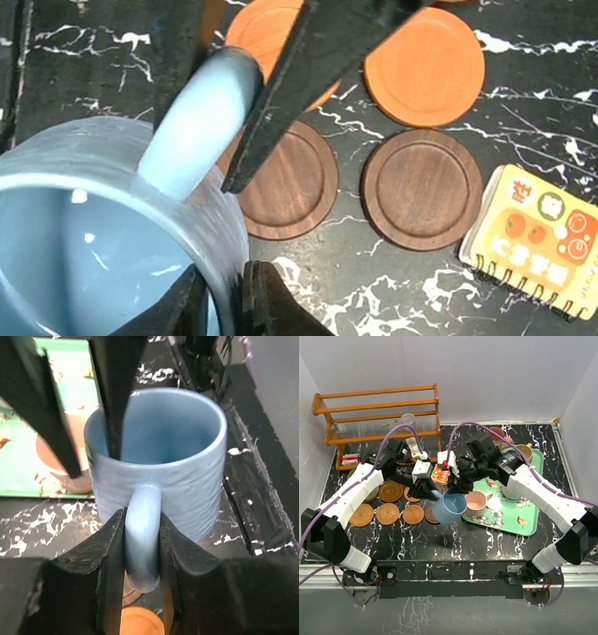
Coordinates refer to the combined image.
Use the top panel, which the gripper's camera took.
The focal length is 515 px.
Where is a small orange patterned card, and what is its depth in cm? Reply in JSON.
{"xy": [541, 237], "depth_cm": 36.8}
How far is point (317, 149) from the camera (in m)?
0.369
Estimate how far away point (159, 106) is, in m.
0.130
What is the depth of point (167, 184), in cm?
12.8
